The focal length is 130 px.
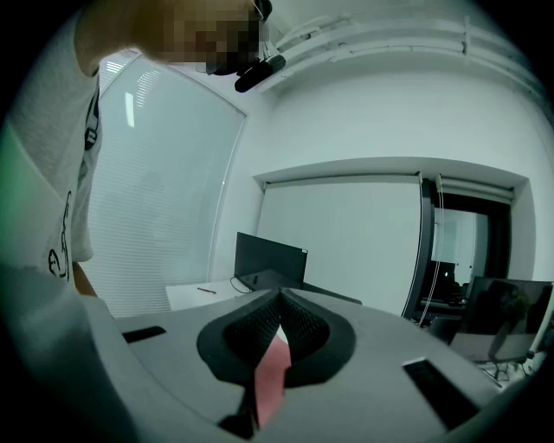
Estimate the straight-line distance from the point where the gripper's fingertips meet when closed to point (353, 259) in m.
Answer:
0.837

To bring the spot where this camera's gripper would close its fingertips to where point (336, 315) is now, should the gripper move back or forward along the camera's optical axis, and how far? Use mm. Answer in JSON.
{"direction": "back", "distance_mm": 50}

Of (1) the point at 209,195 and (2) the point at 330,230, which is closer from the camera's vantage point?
(2) the point at 330,230

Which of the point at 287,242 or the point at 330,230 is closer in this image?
the point at 330,230

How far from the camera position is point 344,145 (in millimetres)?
761

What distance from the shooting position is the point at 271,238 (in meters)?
1.206

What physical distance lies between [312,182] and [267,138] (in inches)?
31.56

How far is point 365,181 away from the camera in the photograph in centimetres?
78.2

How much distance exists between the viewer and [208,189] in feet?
3.285

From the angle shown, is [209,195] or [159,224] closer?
[159,224]

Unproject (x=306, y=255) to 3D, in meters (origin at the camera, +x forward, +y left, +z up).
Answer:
(0.583, -0.129, -0.157)

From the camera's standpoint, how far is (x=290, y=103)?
4.057ft

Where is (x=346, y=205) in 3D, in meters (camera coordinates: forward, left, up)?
(0.843, -0.470, 0.113)

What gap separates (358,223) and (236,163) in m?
1.157

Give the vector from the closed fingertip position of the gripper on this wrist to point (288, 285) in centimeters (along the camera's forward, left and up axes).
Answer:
(51.8, -5.7, -27.0)

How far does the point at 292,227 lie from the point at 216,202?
688 millimetres

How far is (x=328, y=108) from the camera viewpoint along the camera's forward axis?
0.893 meters

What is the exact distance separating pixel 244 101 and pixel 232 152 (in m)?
0.673

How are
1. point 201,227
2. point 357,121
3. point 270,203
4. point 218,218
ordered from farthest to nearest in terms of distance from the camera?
point 270,203 → point 218,218 → point 201,227 → point 357,121

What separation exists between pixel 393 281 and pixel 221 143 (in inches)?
66.03

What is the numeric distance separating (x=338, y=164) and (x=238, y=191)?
893mm

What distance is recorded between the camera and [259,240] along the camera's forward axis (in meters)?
0.807

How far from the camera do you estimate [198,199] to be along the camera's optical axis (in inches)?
37.37

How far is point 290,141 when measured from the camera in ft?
3.555

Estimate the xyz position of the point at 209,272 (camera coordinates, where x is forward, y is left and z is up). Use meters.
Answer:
(1.035, 0.620, -0.456)

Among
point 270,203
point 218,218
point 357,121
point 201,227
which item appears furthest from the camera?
point 270,203

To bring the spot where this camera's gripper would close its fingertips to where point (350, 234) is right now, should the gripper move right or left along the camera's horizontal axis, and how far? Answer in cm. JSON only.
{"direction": "right", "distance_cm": 47.9}
